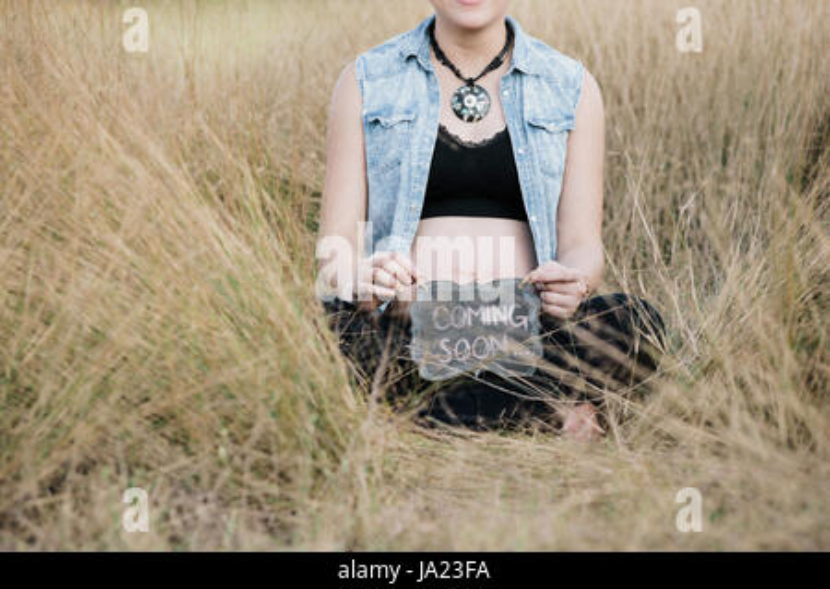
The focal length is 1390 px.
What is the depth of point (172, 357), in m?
1.793
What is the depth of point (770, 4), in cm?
274.0
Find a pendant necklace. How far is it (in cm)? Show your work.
Location: (471, 89)
Endpoints: (434, 21), (473, 120)
Span in pixels = √((473 − 434)² + (120 − 21)²) = 106 px
Physical span ≈ 16.9 cm
Depth = focal length × physical span / span in pixels = 1390 × 16.9 / 106 = 221.6 cm
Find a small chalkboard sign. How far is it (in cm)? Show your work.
Location: (474, 329)
Endpoints: (412, 331), (539, 325)
Span in pixels = √((539 − 412)² + (331 − 325)²) = 127 px
Physical span ≈ 19.0 cm
Depth = focal length × physical span / span in pixels = 1390 × 19.0 / 127 = 208.0 cm
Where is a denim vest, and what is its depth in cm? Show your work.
Location: (419, 122)
Endpoints: (366, 144), (572, 117)
Span in pixels = √((572 − 366)² + (144 − 117)²) = 208 px
Physical span ≈ 33.3 cm
Depth = focal length × physical span / span in pixels = 1390 × 33.3 / 208 = 222.5 cm
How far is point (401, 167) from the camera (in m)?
2.197
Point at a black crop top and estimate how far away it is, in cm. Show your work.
Location: (473, 178)
Endpoints: (430, 172), (519, 185)
Span in pixels = √((519 − 430)² + (185 − 172)²) = 90 px
Physical span ≈ 14.1 cm
Depth = focal length × physical span / span in pixels = 1390 × 14.1 / 90 = 217.8 cm
